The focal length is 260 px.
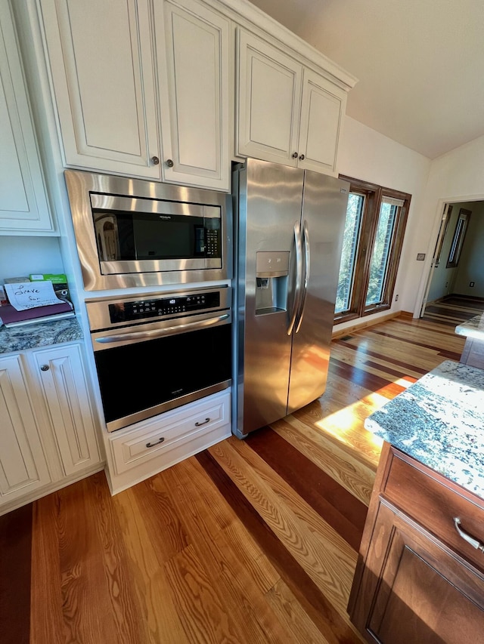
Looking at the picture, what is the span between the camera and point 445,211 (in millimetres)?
4305

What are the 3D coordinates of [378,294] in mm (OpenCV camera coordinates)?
(2346, -481, 4551)

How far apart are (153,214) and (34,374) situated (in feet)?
3.08

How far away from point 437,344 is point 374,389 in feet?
6.08

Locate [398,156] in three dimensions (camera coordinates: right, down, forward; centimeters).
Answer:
(214, -226, 361)

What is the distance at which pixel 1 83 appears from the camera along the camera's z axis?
1189 millimetres

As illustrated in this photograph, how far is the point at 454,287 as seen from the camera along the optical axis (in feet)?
22.6

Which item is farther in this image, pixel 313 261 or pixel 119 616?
pixel 313 261

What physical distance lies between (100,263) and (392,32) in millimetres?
2713

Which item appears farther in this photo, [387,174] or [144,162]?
[387,174]

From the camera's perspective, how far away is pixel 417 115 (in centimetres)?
301

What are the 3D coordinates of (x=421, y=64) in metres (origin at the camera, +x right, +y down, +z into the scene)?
(1.56, -2.25, 2.31)

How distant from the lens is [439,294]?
6.35 metres

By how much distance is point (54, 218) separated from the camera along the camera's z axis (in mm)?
1389

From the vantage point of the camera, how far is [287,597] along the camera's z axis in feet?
3.55

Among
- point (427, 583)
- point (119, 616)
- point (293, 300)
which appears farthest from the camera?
point (293, 300)

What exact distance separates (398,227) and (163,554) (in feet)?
16.1

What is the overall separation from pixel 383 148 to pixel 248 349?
11.1ft

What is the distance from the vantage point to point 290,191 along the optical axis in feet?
4.91

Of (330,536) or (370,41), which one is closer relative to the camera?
(330,536)

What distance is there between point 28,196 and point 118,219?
1.91ft

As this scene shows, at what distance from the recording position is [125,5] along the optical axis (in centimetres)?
101

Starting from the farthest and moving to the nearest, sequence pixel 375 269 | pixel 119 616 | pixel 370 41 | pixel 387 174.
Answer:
pixel 375 269
pixel 387 174
pixel 370 41
pixel 119 616
